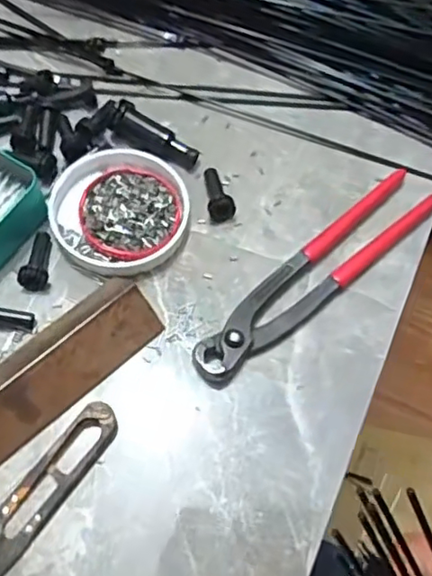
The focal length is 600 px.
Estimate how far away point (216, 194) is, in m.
0.391
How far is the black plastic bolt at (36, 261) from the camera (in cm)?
37.7
